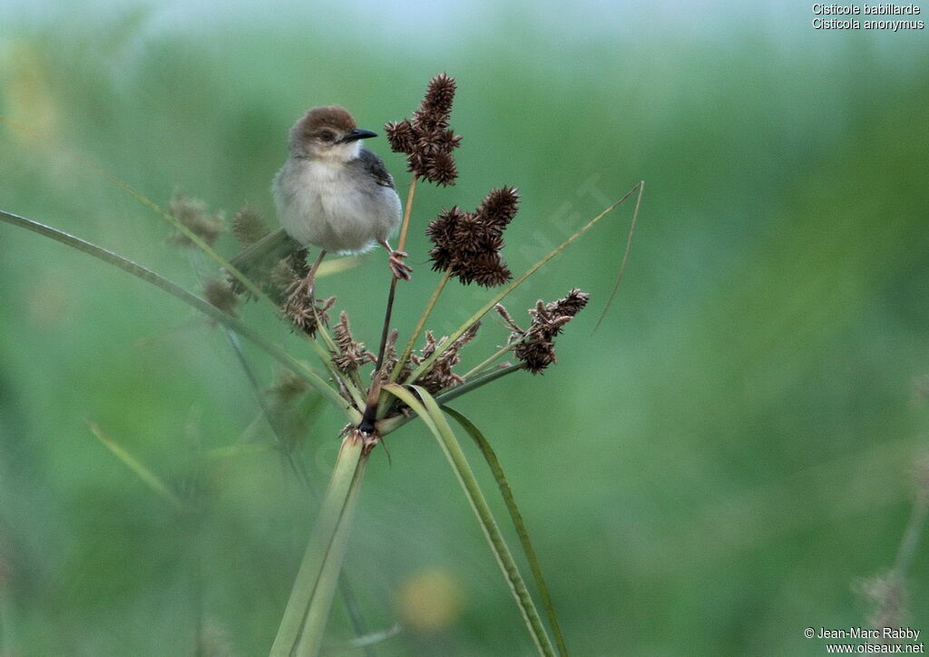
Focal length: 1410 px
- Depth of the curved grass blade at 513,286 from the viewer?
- 0.484 m
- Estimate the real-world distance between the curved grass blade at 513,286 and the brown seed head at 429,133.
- 0.063 m
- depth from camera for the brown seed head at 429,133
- 0.498 m
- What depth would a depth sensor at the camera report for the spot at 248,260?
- 0.508 m
